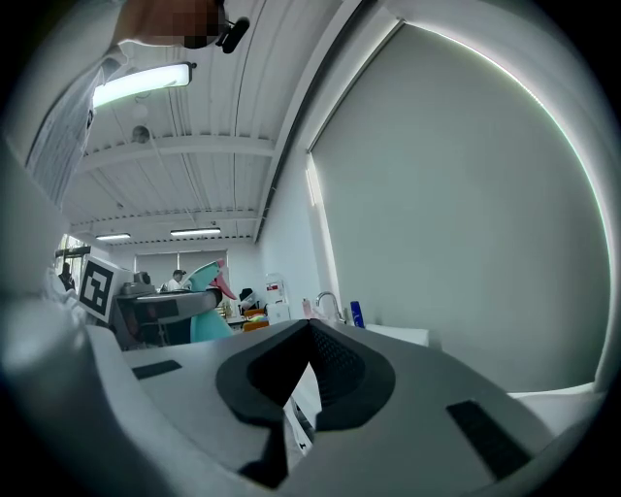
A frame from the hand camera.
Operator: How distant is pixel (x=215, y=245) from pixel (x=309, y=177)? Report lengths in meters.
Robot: Close to 4.52 meters.
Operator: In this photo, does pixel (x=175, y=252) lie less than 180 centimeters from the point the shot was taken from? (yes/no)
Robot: No
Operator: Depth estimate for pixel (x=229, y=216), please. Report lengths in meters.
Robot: It's about 3.13 meters away.
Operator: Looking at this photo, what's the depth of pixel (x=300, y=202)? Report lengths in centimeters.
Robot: Somewhere near 153 centimeters.
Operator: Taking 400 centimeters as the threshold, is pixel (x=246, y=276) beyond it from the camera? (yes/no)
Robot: Yes
